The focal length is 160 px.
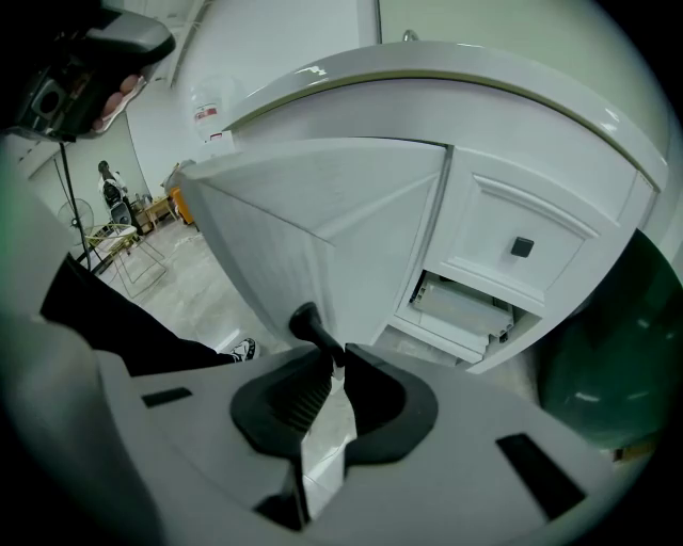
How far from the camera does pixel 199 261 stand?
108.5cm

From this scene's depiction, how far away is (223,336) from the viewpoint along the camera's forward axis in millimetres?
644

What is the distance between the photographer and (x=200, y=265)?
1.056 meters

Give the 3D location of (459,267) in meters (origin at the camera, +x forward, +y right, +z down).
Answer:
(0.246, 0.210, 0.000)

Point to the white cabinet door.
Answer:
[319, 224]

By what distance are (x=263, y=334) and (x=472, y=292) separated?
78.4cm

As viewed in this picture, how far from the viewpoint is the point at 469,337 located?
0.365 metres

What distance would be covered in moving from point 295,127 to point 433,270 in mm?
408

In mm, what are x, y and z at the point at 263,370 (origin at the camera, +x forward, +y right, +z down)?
(67, -38, 51)

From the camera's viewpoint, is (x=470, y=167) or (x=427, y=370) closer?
(x=427, y=370)

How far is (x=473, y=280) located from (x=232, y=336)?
2.979ft

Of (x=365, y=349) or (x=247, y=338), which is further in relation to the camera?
(x=247, y=338)

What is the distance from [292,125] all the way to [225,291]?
3.094ft

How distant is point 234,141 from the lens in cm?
40.0

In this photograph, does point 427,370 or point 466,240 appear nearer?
point 427,370

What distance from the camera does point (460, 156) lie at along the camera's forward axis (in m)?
0.154

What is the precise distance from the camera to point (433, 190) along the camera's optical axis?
20.8 centimetres

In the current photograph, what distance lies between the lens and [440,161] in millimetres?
176

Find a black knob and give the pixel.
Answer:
(520, 246)
